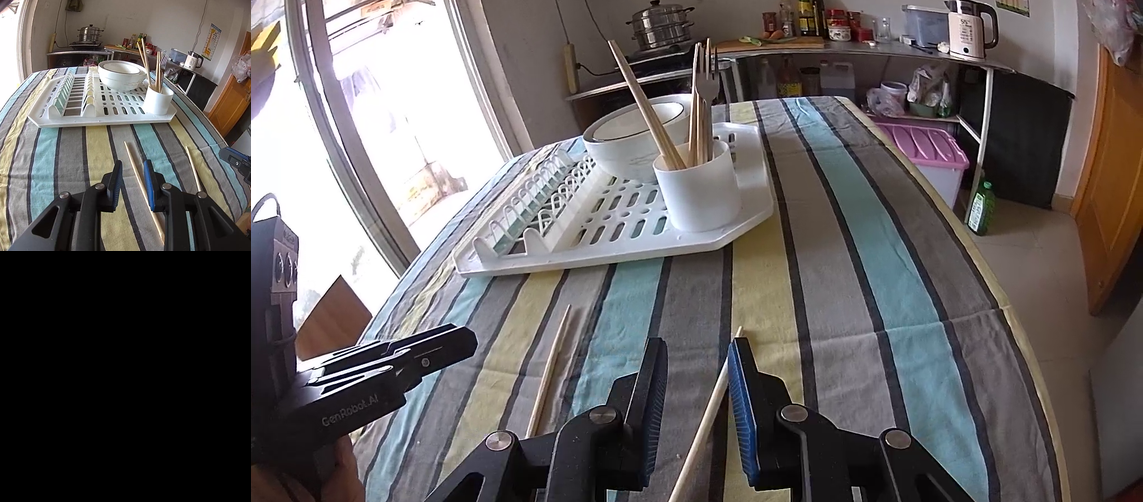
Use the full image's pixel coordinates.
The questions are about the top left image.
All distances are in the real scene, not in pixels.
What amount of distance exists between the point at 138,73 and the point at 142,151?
230 mm

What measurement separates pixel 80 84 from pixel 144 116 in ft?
0.803

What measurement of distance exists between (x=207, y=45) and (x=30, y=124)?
2226mm

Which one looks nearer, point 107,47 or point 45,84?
point 45,84

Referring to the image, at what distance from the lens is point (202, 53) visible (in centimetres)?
134.3

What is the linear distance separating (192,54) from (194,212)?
1.526m

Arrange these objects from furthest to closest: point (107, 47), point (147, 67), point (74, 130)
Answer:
point (107, 47), point (147, 67), point (74, 130)

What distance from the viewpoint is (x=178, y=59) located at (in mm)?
1279

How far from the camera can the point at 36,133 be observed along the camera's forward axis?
0.197 m

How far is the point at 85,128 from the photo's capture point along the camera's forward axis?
0.768ft

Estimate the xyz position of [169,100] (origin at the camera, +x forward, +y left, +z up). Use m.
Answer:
(0.273, -0.108, 0.063)

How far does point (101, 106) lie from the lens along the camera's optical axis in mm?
288

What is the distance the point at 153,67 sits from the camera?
1.553 meters

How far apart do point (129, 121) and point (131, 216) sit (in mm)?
181

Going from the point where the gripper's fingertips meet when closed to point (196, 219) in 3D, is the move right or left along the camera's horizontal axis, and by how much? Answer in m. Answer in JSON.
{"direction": "right", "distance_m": 0.035}

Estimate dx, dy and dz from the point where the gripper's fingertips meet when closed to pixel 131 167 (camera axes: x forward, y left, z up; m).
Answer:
(0.062, -0.002, -0.027)

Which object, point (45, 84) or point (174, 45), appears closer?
point (45, 84)

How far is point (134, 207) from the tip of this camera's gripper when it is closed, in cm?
7.4

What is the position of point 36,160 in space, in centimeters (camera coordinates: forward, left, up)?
(15.8, 15.8, -5.8)

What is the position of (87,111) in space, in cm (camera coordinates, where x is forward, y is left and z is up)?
(23.7, 7.9, 3.1)

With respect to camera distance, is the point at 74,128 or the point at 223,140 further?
the point at 223,140

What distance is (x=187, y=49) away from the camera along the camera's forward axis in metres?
1.340

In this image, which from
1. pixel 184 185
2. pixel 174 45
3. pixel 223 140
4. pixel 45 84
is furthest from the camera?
pixel 174 45

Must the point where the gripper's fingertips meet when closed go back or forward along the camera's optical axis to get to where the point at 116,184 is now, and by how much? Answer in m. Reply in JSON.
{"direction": "back", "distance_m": 0.049}

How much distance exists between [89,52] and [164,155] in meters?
1.205

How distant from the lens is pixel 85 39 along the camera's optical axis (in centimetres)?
100.9

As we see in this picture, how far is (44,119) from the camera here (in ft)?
0.705
